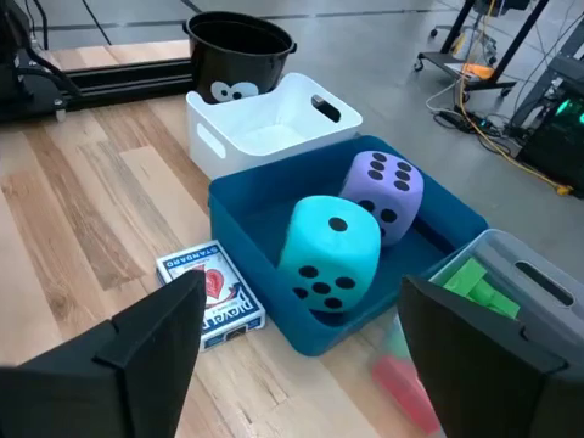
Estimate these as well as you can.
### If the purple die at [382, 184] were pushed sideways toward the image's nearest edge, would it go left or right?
right

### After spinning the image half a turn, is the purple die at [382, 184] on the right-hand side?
no

